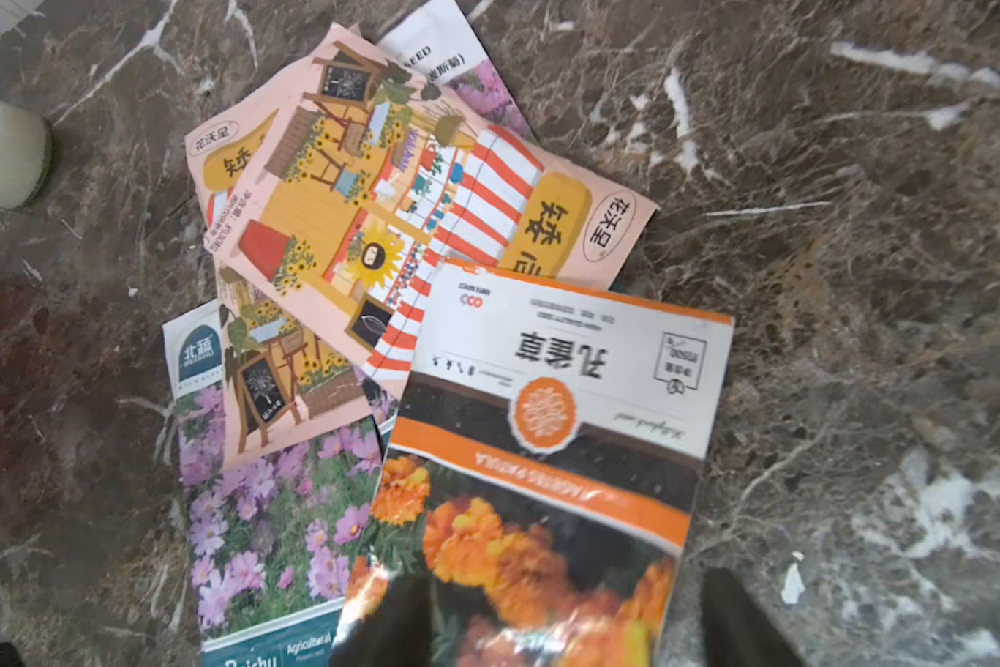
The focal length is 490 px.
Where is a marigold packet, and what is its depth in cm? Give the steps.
Location: (559, 404)
Edges: (378, 492), (677, 561)
Size in the image = sqrt((677 - 378)^2 + (561 - 492)^2) = 307 px
Real size: about 11.0 cm
Depth = focal length * real size / size in the image = 490 * 11.0 / 307 = 17.6 cm
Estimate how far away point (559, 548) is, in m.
0.168
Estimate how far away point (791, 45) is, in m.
0.175
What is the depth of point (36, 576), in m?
0.275
